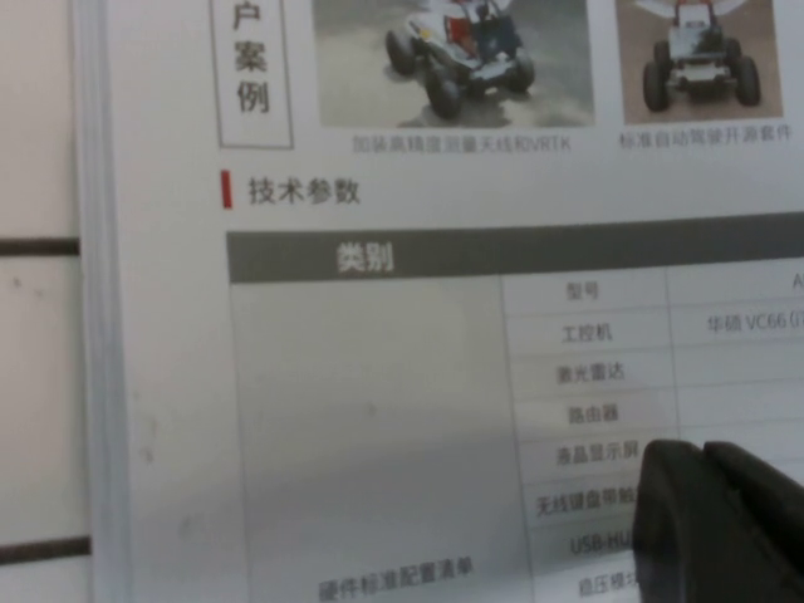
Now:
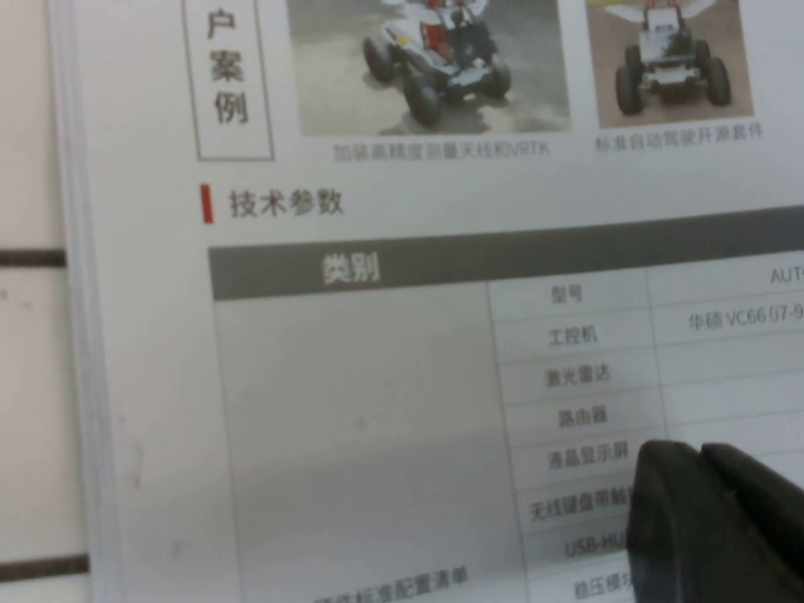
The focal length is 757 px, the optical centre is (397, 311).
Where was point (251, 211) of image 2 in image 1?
[269, 198]
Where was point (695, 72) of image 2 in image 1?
[725, 70]
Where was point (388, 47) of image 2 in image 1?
[411, 40]
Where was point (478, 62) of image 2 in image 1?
[501, 56]
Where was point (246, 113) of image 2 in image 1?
[268, 103]
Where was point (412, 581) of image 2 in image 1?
[417, 568]
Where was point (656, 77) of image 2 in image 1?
[684, 74]
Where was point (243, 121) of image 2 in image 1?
[264, 110]
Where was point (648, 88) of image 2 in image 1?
[676, 85]
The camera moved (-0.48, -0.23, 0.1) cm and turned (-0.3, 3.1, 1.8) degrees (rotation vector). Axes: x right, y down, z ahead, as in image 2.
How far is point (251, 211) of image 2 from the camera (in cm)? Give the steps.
Match in image 1: (269, 198)
Lens distortion: small
Without the rotation = (269, 198) rotated by (0.3, -3.1, -1.8) degrees = (223, 197)
Disparity in x = 223 - 251 = -28 px
Pixels from centre = 223 - 397 = -174 px
Depth = (focal length × move right - pixels from centre × move ahead) / disparity = (757 × (-0.48) - (-174) × 0.1) / (-28) = (-363.36 - (-17.4)) / (-28) = -345.96 / (-28) = 12.4 cm
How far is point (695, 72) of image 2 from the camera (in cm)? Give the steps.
Match in image 1: (725, 70)
Lens distortion: small
Without the rotation = (725, 70) rotated by (0.3, -3.1, -1.8) degrees = (670, 61)
Disparity in x = 670 - 695 = -25 px
Pixels from centre = 670 - 397 = 273 px
Depth = (focal length × move right - pixels from centre × move ahead) / disparity = (757 × (-0.48) - 273 × 0.1) / (-25) = (-363.36 - 27.3) / (-25) = -390.66 / (-25) = 15.6 cm
